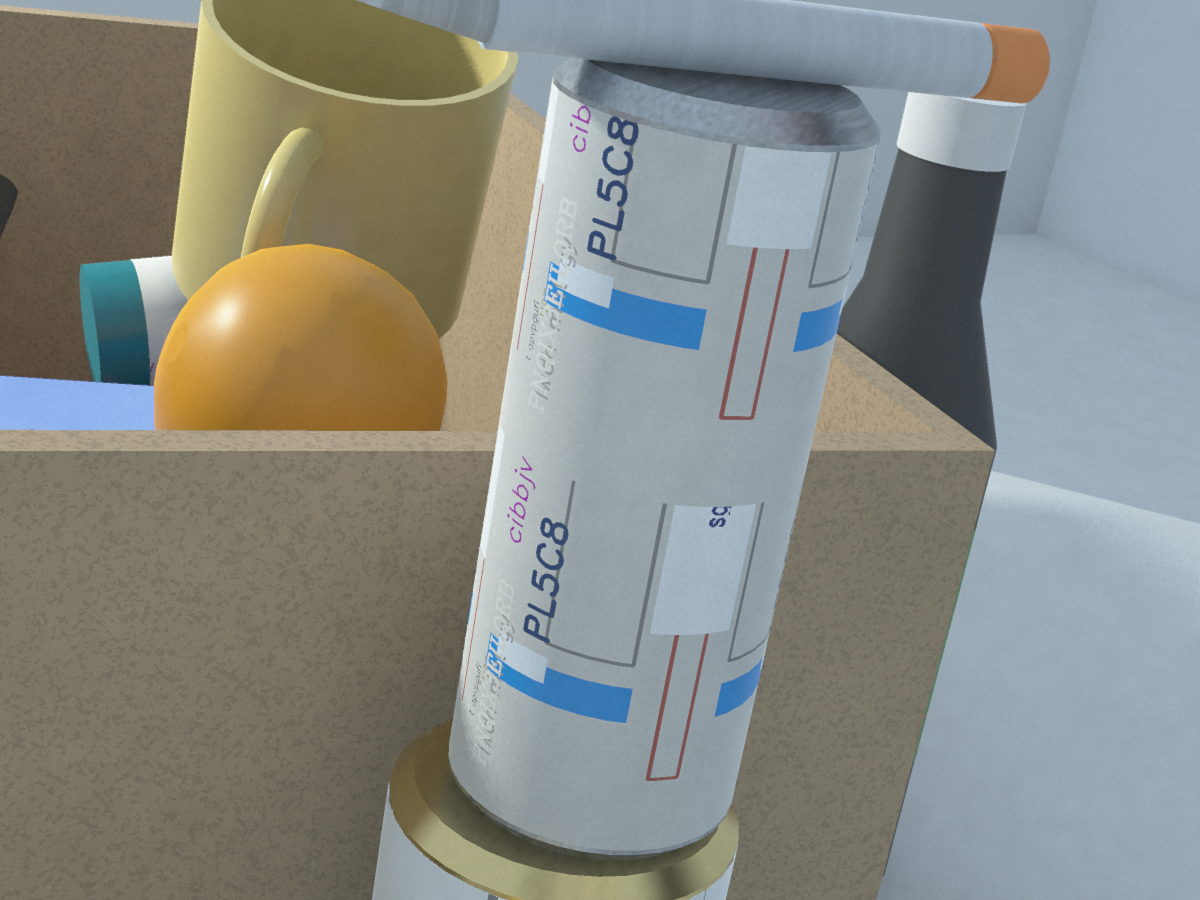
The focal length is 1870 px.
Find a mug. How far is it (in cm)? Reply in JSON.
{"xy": [339, 144], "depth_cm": 50.9}
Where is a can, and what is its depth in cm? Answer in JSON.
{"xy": [652, 446], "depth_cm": 29.3}
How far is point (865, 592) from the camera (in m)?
0.415
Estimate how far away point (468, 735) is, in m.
0.329
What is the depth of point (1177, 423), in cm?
317.5
